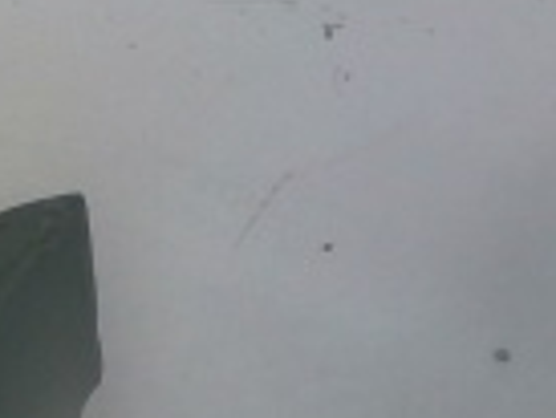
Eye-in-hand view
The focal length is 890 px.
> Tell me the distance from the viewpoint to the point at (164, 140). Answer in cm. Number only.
22.9
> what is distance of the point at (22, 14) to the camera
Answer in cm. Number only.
29.0
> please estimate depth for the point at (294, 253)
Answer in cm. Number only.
19.1
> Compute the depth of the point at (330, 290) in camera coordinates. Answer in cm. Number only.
18.1
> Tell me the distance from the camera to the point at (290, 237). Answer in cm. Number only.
19.5
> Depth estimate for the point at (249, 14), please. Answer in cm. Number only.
26.8
